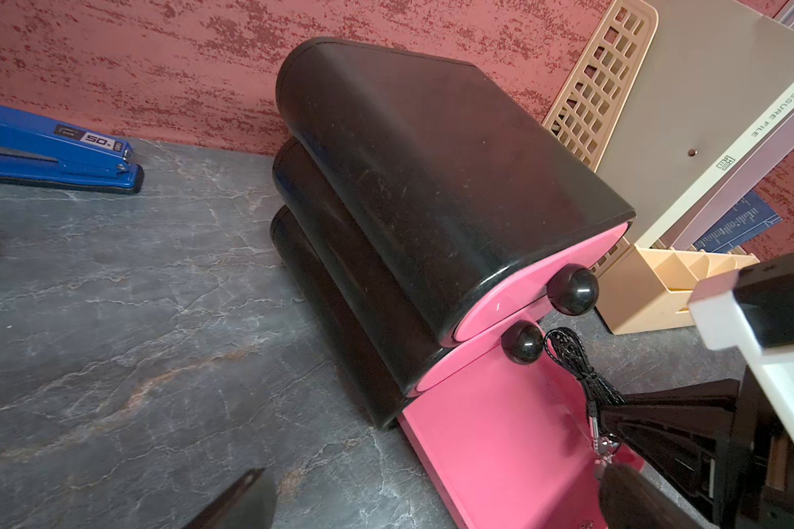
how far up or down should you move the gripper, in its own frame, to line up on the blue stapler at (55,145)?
up 2 in
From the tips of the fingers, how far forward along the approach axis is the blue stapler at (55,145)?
9 in
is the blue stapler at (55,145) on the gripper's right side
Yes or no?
no
